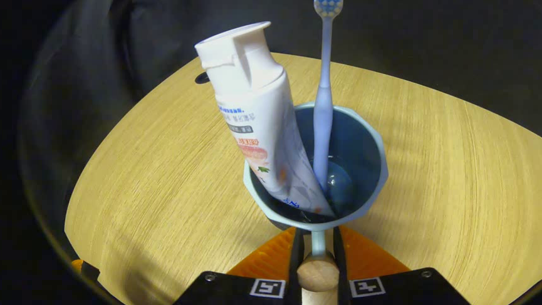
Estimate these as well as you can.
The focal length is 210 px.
1. Please report the distance between the lens and the cup at pixel column 350, row 160. Use a full sentence.
The cup at pixel column 350, row 160 is at a depth of 16.3 centimetres.
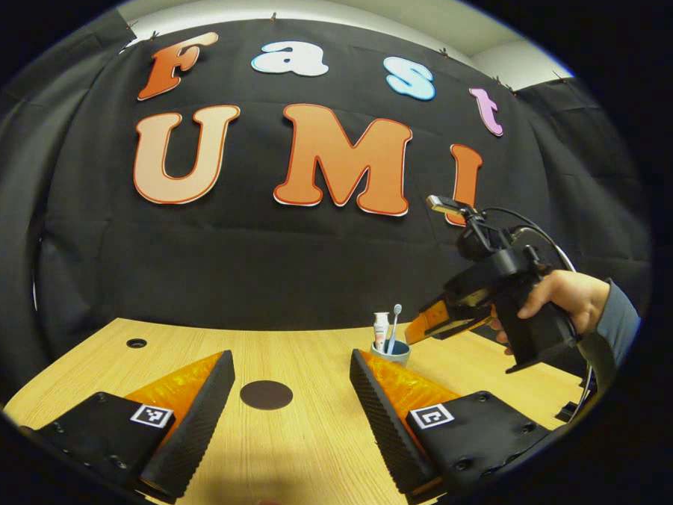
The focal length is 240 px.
2. Please report the distance between the lens and the dark coaster at pixel column 266, row 394. Use a full sentence.
The dark coaster at pixel column 266, row 394 is at a depth of 37.6 centimetres.
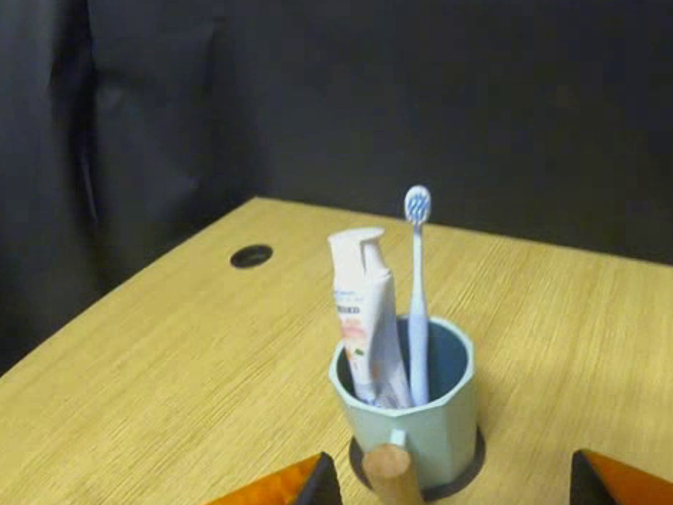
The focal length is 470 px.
3. Please report the distance between the lens and the cup at pixel column 415, row 413. Use a full sentence.
The cup at pixel column 415, row 413 is at a depth of 19.9 centimetres.
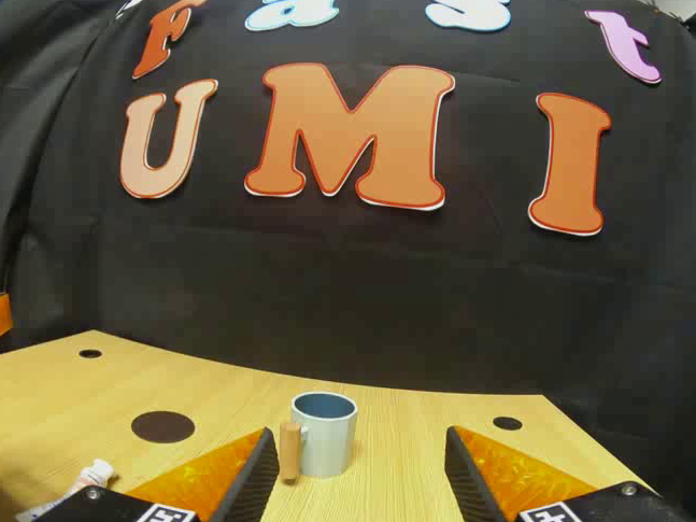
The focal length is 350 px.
4. Please report the distance between the lens and the coaster at pixel column 162, row 426. Use a full sentence.
The coaster at pixel column 162, row 426 is at a depth of 36.6 centimetres.
